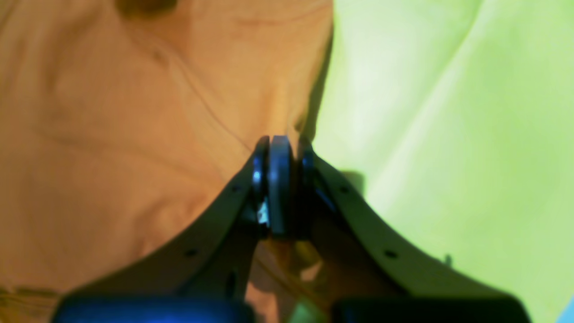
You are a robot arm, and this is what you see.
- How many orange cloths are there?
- There is one orange cloth.
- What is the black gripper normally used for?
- It is used for grasping and moving objects.
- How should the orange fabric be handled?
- Pinch it gently and lift it slowly so it doesn't snag or bunch up.
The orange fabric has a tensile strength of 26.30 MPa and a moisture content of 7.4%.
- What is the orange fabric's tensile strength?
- The orange fabric's tensile strength is 26.30 MPa.
- What margin of depth does the surface at (528,260) have over the surface at (168,168)?
- 3 cm
- Can you tell if the spot near (112,112) is more than 29 cm away from the camera? Yes or no?
- no
